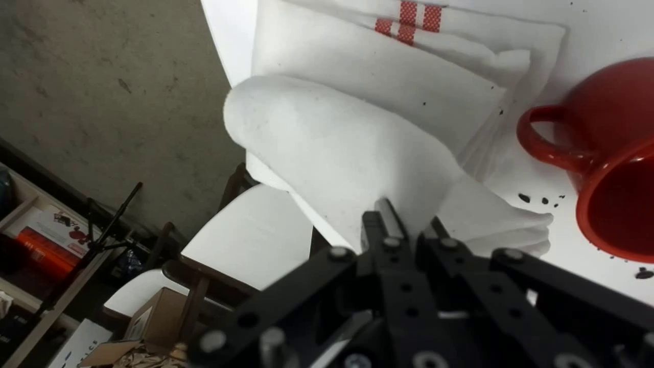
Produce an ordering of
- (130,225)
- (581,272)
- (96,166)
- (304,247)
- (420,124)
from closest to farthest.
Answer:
(420,124) → (581,272) → (304,247) → (96,166) → (130,225)

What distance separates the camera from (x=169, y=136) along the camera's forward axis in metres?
1.361

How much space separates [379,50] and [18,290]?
1723mm

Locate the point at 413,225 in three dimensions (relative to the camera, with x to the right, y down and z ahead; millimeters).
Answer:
(35, 16, 151)

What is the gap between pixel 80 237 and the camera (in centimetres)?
158.5

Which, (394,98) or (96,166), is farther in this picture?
(96,166)

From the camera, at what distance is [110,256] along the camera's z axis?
1639 millimetres

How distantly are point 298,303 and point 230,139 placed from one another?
4.175 feet

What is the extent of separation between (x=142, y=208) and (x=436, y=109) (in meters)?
1.662

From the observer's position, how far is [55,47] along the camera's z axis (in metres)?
1.210

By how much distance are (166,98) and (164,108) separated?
0.137ft

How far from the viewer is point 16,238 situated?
148.6 cm

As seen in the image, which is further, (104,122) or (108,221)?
(108,221)

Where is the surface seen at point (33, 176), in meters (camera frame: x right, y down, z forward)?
(-1.234, -0.035, 1.580)

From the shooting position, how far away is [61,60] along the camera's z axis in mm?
1235

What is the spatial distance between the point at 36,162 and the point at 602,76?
1.961 meters

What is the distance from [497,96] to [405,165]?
4.37 inches

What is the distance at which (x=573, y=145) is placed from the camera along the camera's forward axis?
0.223m

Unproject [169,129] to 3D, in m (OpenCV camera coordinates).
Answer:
(-0.562, -0.198, 1.337)

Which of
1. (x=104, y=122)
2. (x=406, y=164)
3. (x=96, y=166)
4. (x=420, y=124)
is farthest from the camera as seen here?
(x=96, y=166)

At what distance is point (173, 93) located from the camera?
1.238 metres

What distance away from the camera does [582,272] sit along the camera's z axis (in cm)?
33.9

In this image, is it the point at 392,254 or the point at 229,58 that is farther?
the point at 229,58
